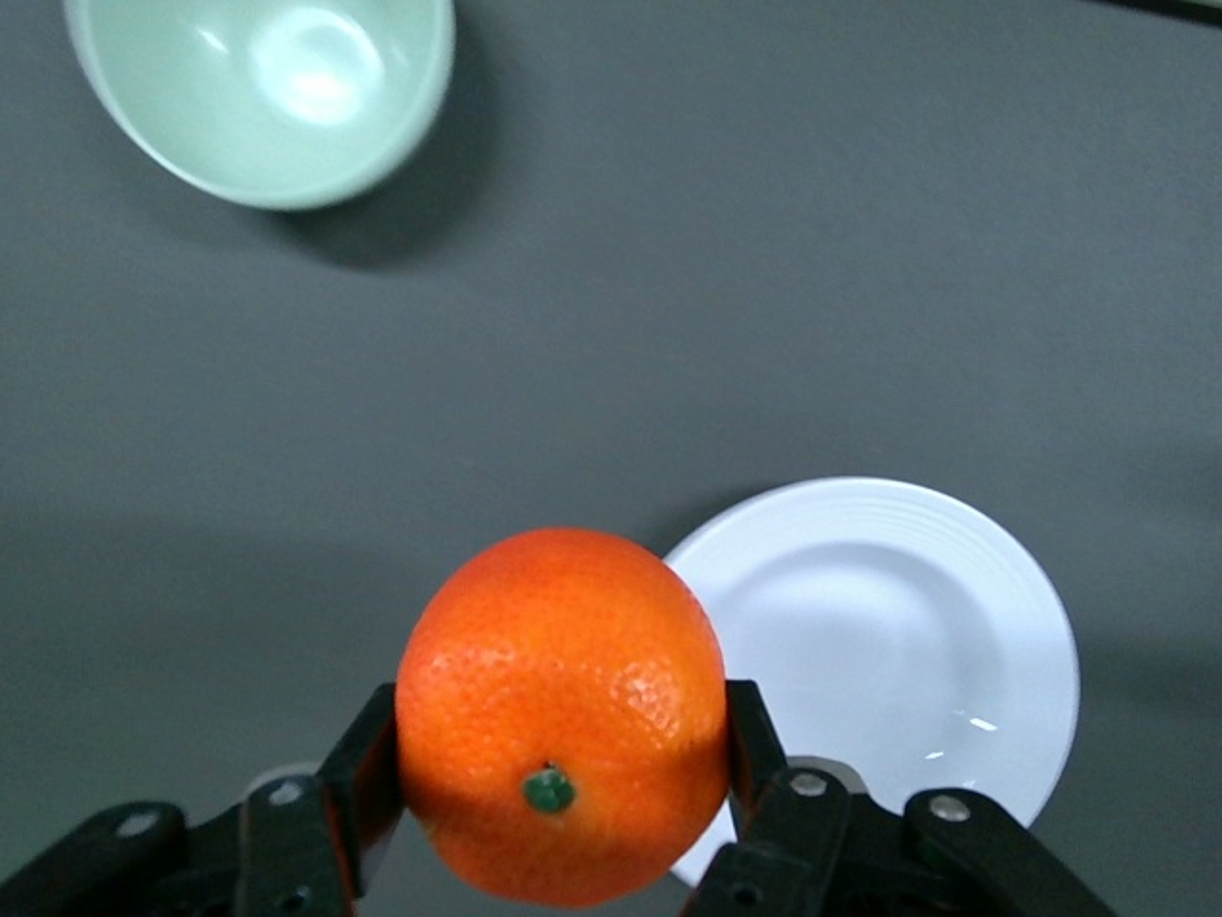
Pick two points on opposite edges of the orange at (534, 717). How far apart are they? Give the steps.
True size ≈ 6.1 cm
Endpoints: (396, 717), (724, 717)
Size in pixels = 724 - 396 = 328 px
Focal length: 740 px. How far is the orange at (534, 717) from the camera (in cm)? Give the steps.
Depth = focal length · true size / size in pixels = 740 · 6.1 / 328 = 13.8 cm
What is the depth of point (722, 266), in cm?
34.7
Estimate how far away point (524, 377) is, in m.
0.350
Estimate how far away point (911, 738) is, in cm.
37.4
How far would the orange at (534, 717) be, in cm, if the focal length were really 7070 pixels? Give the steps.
Depth = focal length · true size / size in pixels = 7070 · 6.1 / 328 = 131.5 cm
